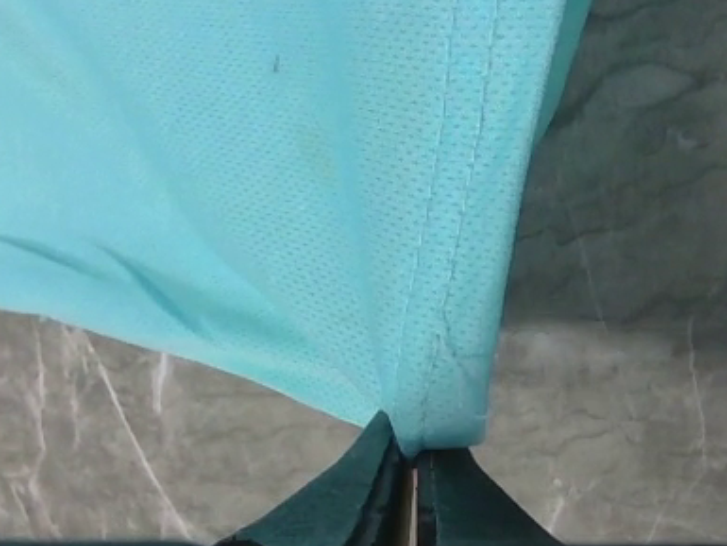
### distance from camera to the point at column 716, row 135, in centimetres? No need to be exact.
Somewhere near 14 centimetres.

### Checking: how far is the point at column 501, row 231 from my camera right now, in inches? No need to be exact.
Roughly 5 inches from the viewpoint.

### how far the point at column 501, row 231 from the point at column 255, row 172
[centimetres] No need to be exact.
Somewhere around 7 centimetres.

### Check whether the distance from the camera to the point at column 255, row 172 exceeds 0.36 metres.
no

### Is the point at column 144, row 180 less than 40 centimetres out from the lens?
yes

